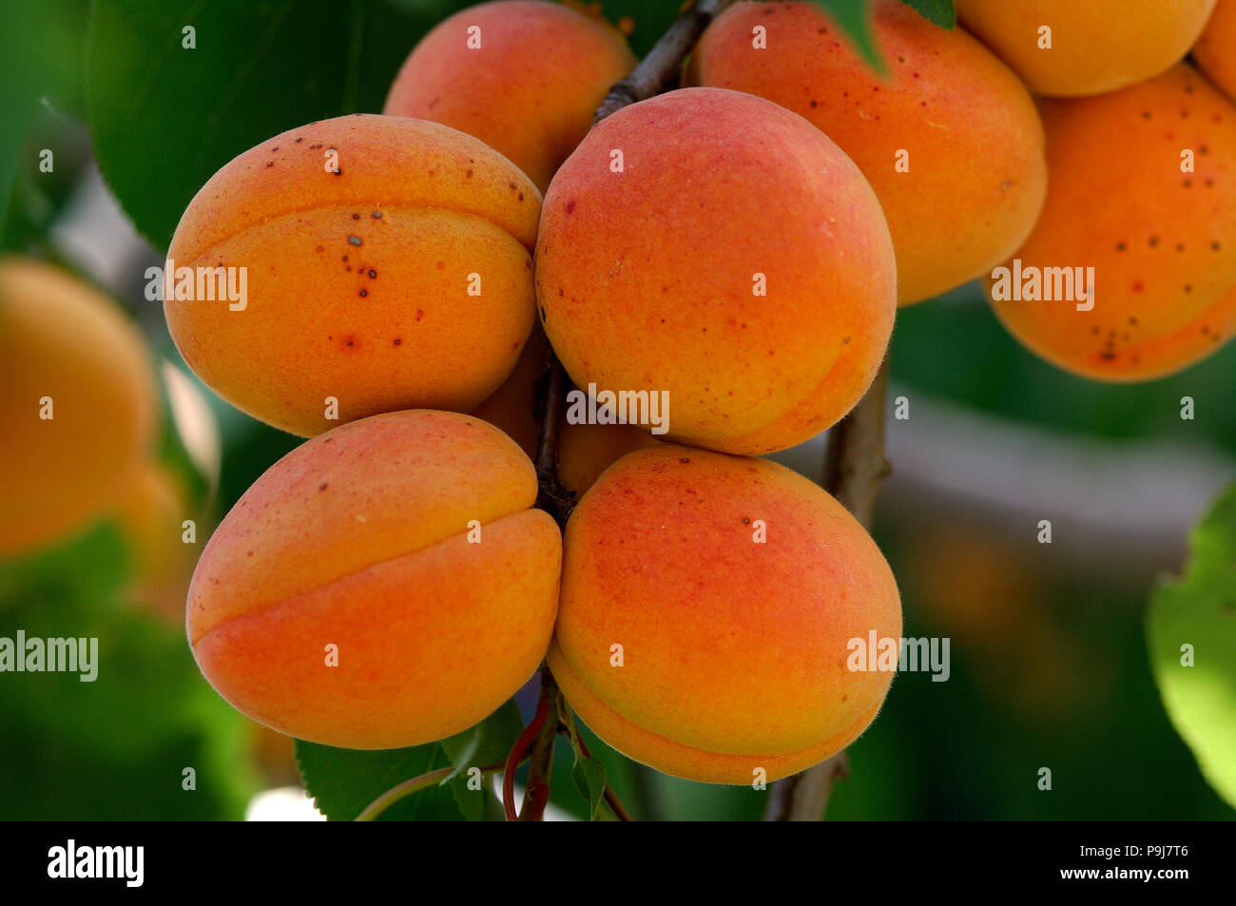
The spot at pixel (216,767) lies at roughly 367 mm from the camera.
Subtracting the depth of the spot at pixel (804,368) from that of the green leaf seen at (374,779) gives 47 mm.
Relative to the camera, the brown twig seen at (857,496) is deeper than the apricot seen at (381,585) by 72 mm.
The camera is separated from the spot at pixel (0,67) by 210 mm.
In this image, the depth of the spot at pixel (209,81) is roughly 287 mm.
